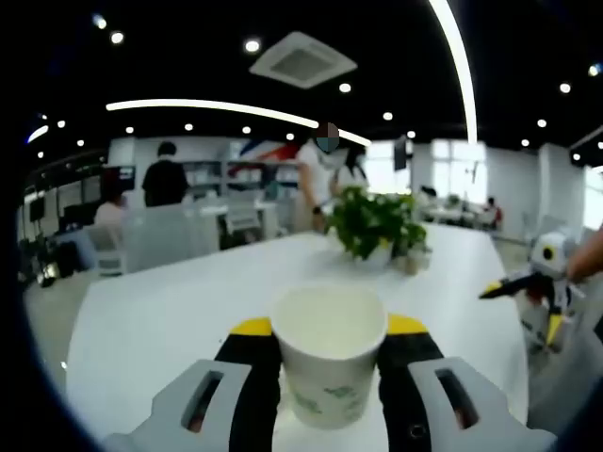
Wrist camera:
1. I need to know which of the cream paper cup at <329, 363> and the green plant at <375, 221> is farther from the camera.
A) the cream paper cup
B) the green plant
B) the green plant
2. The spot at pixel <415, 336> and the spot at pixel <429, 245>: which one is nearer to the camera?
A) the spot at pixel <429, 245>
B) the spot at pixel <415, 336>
B) the spot at pixel <415, 336>
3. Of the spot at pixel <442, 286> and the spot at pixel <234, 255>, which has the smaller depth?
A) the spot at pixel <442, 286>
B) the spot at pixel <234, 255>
A) the spot at pixel <442, 286>
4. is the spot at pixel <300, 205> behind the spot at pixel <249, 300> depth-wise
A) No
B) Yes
B) Yes
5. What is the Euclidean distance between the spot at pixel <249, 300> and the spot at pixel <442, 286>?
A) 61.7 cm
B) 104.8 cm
A) 61.7 cm
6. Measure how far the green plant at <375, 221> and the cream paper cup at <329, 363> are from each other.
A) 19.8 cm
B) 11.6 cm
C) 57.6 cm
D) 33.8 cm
C) 57.6 cm
